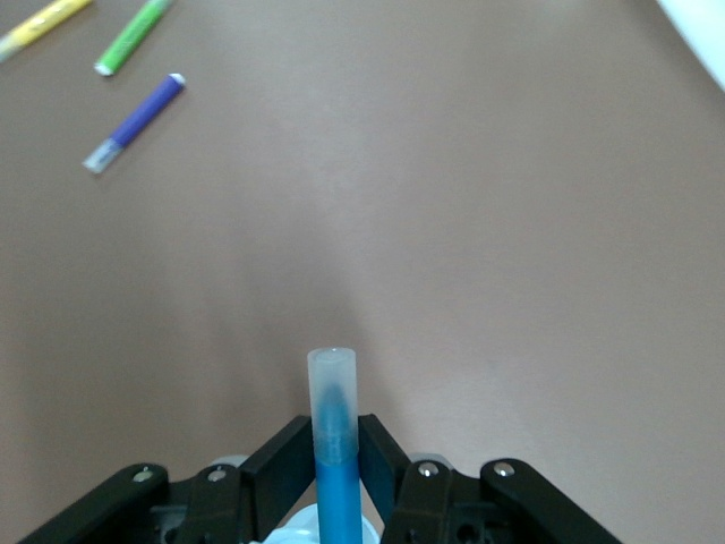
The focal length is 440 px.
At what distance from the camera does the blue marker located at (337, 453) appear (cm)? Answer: 13.7 centimetres
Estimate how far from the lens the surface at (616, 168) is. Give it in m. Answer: 0.391 metres
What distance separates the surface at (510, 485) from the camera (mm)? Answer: 100 millimetres
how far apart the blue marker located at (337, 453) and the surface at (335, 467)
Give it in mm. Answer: 4 millimetres
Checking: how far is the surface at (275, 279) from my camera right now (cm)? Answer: 38.4 centimetres
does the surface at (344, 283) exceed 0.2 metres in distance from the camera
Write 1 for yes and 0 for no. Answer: 1
